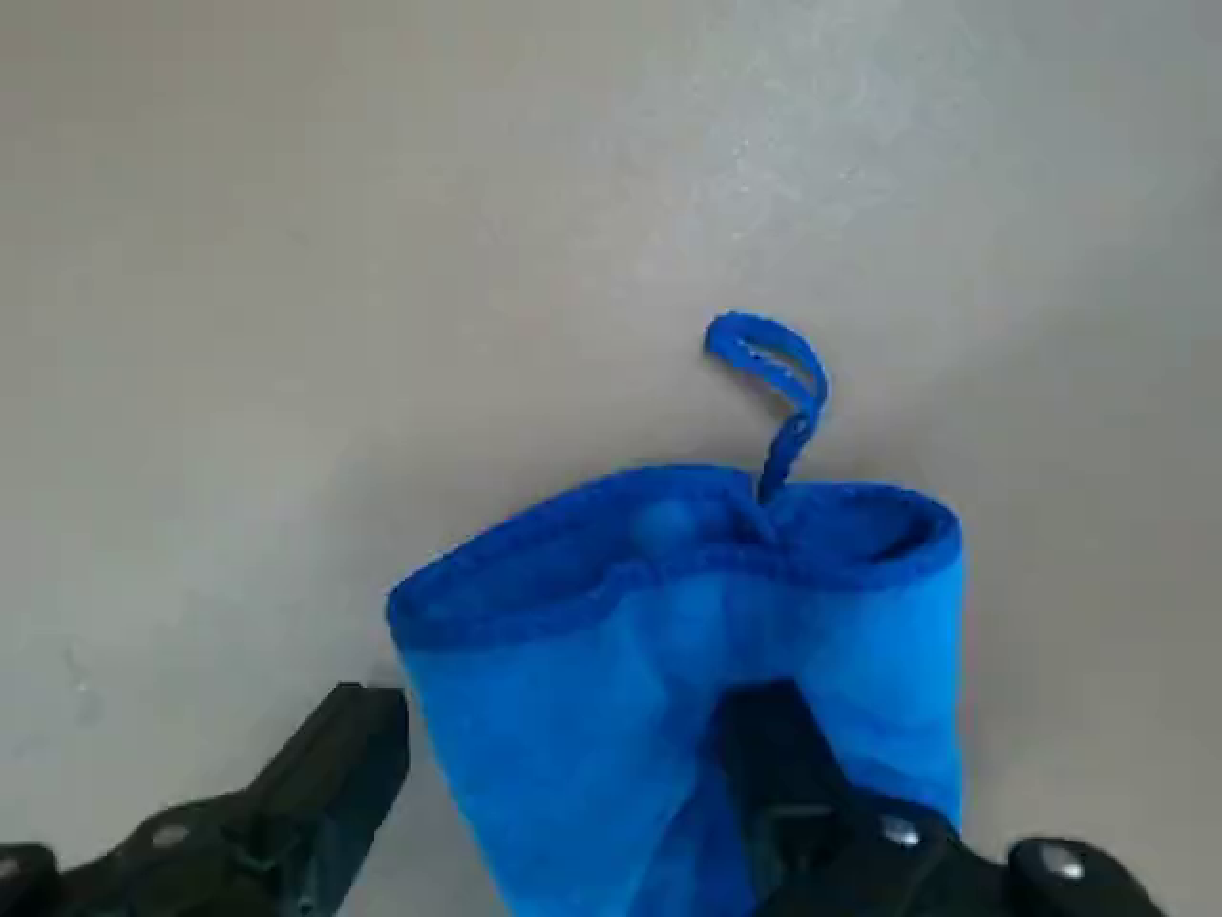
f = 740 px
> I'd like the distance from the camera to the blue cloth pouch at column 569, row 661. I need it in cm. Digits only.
12.8
